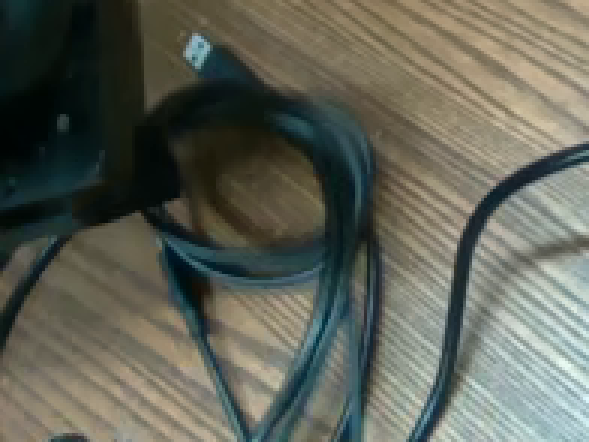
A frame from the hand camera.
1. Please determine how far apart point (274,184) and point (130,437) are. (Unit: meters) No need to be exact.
0.11
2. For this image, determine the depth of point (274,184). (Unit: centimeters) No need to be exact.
36
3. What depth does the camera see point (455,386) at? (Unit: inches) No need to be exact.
13
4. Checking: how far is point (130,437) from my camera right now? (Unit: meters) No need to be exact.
0.36
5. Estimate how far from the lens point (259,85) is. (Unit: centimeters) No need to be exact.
37
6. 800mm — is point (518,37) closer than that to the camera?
Yes
